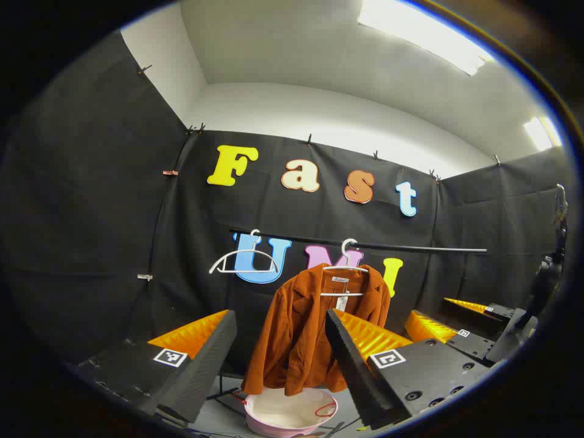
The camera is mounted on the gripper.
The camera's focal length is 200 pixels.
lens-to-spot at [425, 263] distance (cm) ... 106.5
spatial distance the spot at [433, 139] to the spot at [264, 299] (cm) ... 252.2
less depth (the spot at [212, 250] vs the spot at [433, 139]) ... spot at [212, 250]
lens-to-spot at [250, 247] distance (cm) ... 103.4
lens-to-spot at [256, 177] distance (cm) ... 114.4
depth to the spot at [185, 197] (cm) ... 105.7
